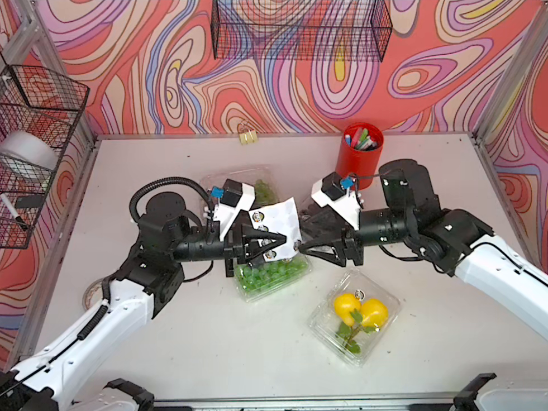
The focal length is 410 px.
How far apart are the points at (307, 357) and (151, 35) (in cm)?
82.8
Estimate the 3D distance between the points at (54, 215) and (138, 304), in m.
0.665
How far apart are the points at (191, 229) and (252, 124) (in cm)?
63.8
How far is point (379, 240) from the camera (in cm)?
63.6
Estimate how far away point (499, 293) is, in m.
0.505
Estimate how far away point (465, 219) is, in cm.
57.3
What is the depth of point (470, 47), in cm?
103.9
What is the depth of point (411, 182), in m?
0.566
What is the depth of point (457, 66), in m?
1.094
